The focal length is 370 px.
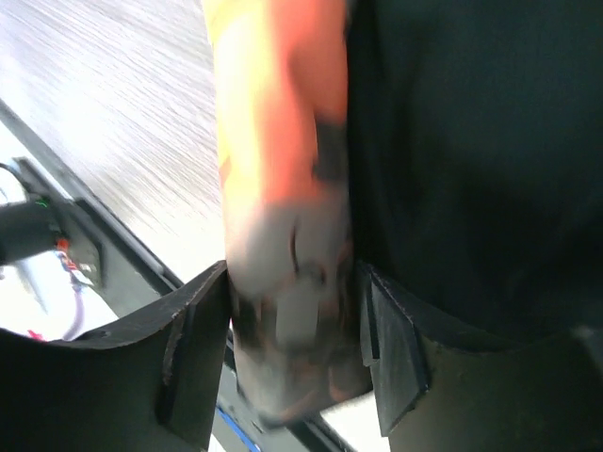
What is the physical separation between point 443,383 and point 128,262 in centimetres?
33.4

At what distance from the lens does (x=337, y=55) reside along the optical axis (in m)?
0.111

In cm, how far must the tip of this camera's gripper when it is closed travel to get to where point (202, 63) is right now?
11.8

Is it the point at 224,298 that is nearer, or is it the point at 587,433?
the point at 587,433

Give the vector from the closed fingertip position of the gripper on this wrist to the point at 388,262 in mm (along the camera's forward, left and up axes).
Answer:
(1, -38, 3)

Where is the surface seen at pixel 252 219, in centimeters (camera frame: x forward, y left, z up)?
(11.4, 1.6, 0.2)

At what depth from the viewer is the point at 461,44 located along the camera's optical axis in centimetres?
10.9

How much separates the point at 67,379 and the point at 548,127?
0.124 m

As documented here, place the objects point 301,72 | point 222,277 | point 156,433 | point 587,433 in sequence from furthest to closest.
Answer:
point 222,277, point 301,72, point 156,433, point 587,433

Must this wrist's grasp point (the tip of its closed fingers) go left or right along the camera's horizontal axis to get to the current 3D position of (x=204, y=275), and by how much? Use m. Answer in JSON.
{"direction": "left", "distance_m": 0.029}

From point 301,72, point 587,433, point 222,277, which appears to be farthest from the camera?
point 222,277

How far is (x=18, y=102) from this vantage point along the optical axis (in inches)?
15.62

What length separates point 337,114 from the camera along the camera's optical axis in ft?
0.378

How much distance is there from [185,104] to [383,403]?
0.181 m

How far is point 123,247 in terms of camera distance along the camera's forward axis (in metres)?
0.351

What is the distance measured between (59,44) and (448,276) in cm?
32.9

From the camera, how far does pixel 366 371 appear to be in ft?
0.453

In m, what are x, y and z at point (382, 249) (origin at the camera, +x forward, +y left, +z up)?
(0.150, -0.032, -0.010)

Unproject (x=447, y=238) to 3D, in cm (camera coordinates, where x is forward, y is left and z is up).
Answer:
(13.3, -5.2, -0.5)

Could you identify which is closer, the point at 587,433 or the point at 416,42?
the point at 587,433

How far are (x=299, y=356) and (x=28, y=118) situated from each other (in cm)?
42.7

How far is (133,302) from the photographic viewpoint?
364 millimetres

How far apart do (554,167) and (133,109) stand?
24.2cm

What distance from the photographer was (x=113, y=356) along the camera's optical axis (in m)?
0.055

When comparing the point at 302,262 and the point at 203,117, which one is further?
the point at 203,117

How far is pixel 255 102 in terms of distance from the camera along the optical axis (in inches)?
4.13

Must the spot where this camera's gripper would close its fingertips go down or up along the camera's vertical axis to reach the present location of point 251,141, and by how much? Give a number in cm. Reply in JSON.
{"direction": "up", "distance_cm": 4.3}
